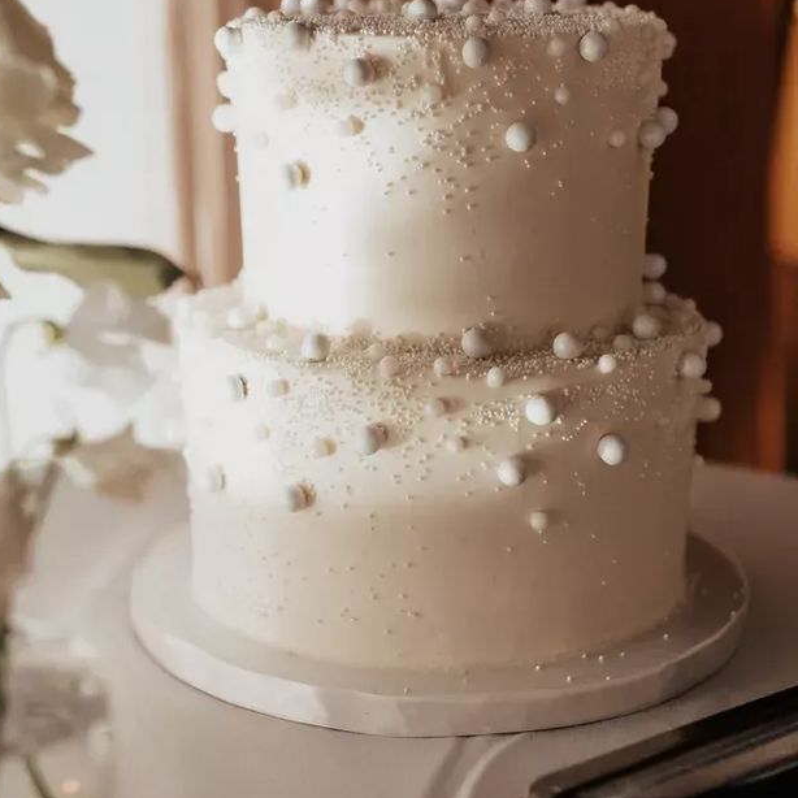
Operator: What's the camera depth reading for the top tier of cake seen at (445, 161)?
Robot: Somewhere near 82.2 centimeters.
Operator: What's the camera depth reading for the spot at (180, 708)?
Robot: Somewhere near 85.1 centimeters.
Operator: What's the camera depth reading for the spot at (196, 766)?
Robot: Somewhere near 80.5 centimeters.
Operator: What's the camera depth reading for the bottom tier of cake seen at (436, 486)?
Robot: Somewhere near 83.5 centimeters.
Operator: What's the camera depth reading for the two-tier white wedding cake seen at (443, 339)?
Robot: Somewhere near 84.6 centimeters.
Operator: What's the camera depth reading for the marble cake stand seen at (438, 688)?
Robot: Somewhere near 83.9 centimeters.
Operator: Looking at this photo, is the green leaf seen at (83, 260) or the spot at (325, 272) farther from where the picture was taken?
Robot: The spot at (325, 272) is farther.
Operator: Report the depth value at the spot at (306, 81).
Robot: I'd say 82.9 centimeters.
